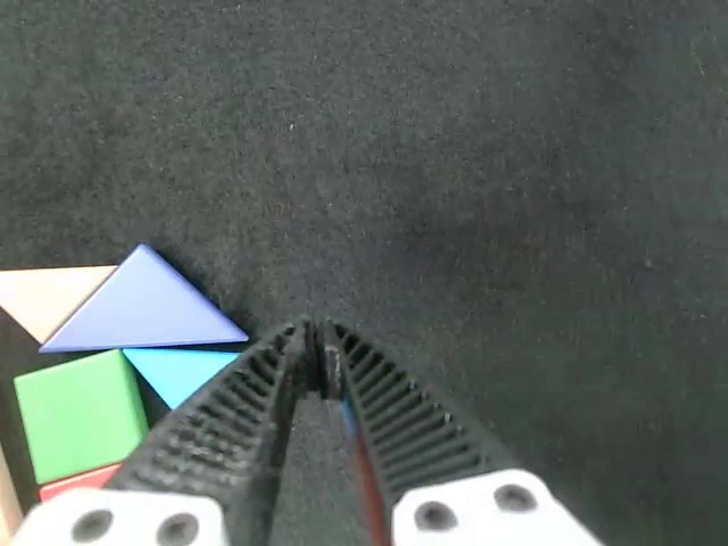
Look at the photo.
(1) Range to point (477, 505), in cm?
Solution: 7.4 cm.
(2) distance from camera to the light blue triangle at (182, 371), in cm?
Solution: 17.4 cm.
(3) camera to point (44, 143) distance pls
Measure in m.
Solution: 0.187 m.
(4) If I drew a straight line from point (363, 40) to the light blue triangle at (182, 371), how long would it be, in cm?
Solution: 13.5 cm.
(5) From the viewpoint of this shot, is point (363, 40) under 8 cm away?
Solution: No.
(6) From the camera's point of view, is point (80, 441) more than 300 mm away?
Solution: No.
